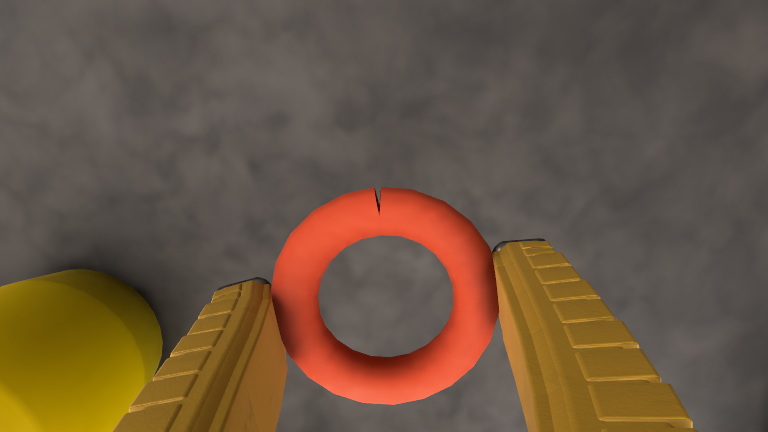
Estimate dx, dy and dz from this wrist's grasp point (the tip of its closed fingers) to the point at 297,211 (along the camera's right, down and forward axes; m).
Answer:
(-0.051, -0.032, 0.112)

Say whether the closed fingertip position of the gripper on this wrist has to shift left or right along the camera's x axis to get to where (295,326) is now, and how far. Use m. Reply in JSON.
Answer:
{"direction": "left", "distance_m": 0.030}

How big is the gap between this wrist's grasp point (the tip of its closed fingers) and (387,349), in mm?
142

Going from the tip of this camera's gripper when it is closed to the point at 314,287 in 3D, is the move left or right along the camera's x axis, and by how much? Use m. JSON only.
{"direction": "left", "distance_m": 0.023}

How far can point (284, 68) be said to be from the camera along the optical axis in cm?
25.8

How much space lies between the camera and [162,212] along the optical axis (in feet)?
0.920

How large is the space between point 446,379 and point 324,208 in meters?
0.071

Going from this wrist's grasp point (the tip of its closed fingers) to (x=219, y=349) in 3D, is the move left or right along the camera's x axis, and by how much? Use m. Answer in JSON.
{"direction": "left", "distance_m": 0.042}

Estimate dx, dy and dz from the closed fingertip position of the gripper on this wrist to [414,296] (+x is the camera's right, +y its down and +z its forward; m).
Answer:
(0.017, 0.019, 0.123)

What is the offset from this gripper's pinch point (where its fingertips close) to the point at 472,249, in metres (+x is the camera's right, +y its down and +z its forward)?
(0.027, -0.019, -0.015)

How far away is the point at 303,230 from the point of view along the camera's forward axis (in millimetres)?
151

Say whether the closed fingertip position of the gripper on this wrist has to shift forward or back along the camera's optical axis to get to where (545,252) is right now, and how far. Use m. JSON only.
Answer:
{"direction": "back", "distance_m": 0.020}

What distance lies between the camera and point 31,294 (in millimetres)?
238

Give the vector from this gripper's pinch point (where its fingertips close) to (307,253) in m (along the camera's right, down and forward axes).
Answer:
(-0.025, -0.018, -0.016)

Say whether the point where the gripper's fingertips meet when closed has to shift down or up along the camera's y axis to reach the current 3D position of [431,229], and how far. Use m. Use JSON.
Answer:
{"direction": "up", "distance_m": 0.025}

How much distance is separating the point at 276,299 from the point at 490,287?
6.9 centimetres

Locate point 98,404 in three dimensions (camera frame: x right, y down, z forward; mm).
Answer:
(-133, 88, 224)

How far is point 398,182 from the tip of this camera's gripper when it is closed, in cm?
11.7

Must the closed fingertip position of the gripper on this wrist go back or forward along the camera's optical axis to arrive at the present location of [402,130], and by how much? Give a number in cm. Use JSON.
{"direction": "forward", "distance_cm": 9.9}

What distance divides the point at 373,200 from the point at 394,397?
69mm
